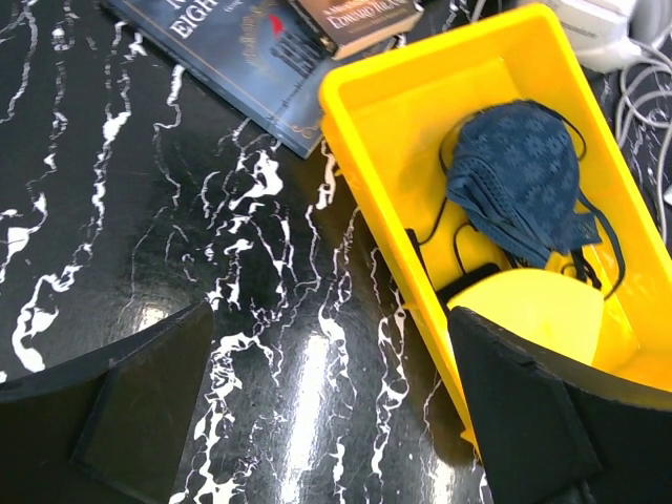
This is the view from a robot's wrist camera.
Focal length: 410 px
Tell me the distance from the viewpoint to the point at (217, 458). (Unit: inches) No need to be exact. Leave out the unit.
12
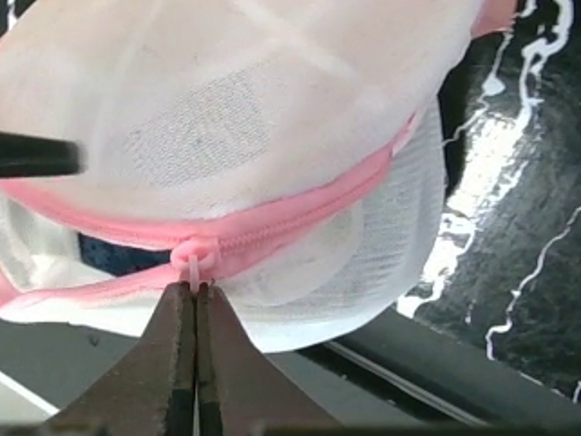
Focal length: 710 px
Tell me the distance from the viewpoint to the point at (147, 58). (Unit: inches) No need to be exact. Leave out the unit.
7
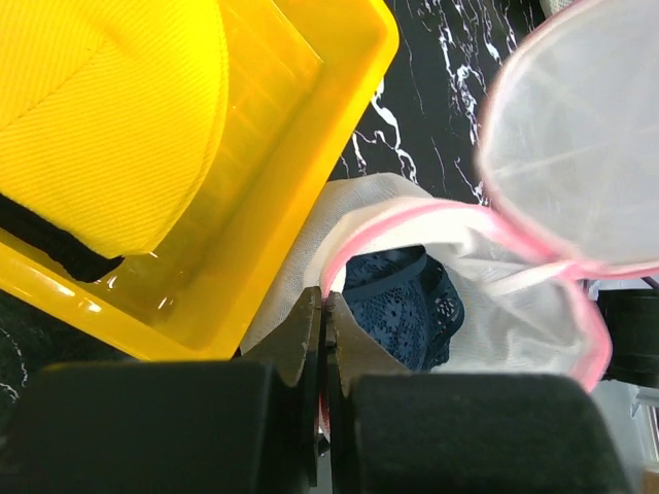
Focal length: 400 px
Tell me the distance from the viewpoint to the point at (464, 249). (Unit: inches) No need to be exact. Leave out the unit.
9
